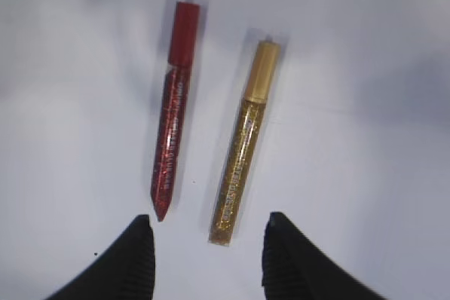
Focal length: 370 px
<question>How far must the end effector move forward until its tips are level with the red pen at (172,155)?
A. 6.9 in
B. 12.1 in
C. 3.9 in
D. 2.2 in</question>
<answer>C. 3.9 in</answer>
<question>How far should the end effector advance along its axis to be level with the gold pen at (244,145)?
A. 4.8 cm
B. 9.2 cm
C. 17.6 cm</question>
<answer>B. 9.2 cm</answer>
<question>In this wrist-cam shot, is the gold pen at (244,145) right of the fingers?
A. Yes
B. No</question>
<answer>A. Yes</answer>
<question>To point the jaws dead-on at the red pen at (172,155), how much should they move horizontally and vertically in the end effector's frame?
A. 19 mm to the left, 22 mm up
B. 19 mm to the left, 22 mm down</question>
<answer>B. 19 mm to the left, 22 mm down</answer>
